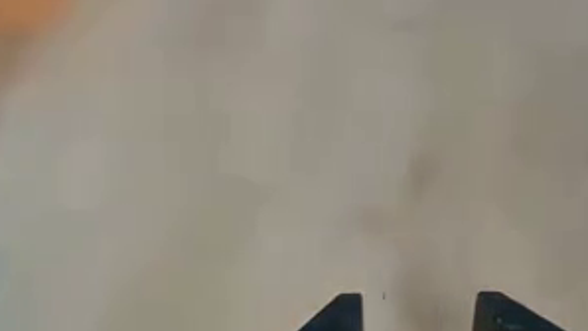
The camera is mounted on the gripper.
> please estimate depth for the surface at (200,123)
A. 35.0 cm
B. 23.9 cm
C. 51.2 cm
A
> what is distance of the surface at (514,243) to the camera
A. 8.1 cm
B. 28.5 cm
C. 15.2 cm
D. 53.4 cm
B
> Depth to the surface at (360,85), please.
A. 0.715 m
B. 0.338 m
B
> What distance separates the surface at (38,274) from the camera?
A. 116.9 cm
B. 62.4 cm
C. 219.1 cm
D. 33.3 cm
D
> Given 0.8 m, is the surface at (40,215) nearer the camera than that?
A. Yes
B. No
A
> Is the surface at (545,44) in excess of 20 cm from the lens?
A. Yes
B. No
A
